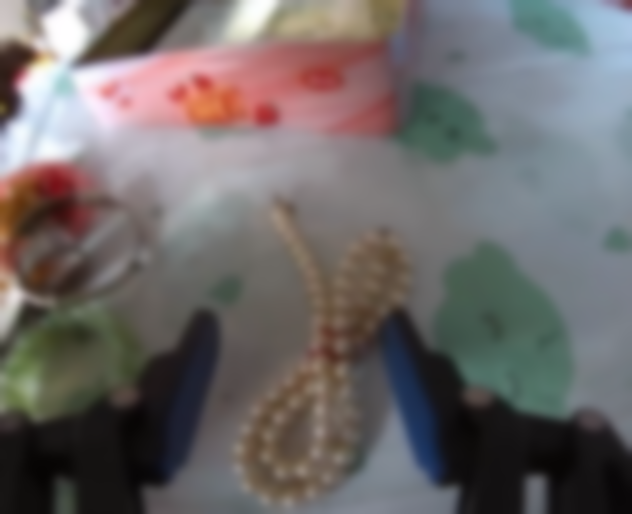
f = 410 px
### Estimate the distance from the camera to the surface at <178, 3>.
10.5 inches

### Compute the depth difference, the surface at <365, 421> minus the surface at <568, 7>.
-3.0 inches

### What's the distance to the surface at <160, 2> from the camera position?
9.9 inches

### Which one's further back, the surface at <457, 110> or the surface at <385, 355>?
the surface at <457, 110>

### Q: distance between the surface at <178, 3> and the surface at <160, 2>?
0.8 inches

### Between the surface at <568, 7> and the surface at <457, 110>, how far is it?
5.5 inches

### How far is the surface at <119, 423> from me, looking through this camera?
2.7 inches

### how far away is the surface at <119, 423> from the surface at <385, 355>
2.9 inches

